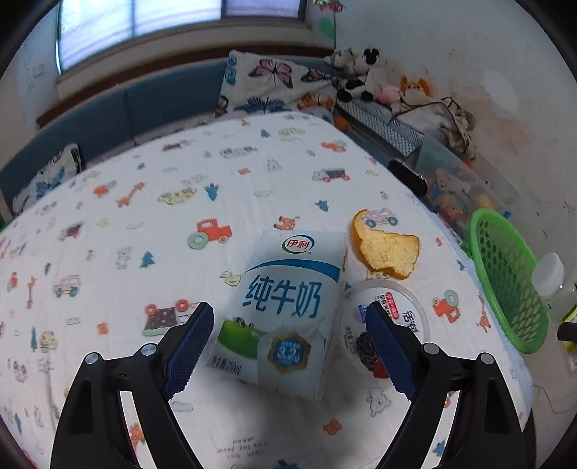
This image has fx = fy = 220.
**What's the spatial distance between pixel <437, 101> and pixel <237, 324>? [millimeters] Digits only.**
1084

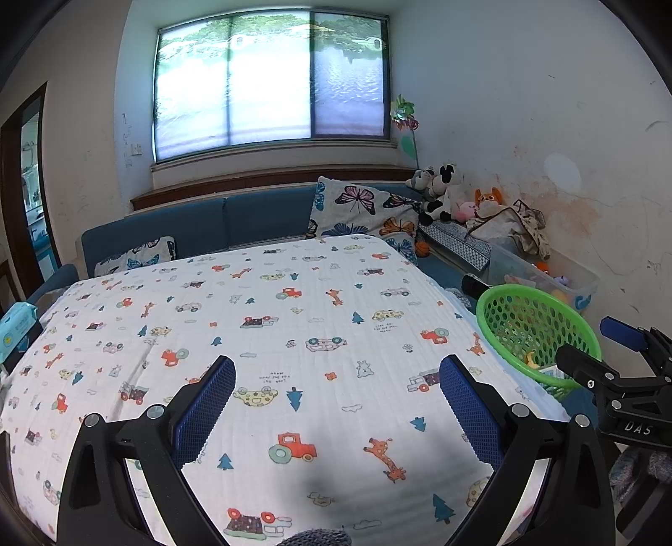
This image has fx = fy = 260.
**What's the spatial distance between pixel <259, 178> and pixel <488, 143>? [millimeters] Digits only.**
1365

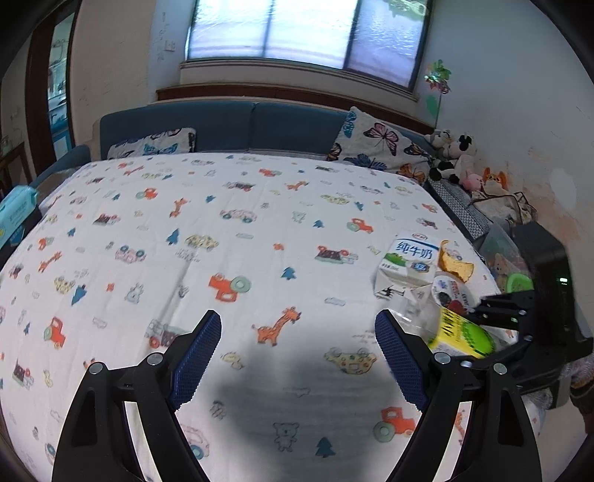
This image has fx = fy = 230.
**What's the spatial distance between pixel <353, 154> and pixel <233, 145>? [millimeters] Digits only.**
648

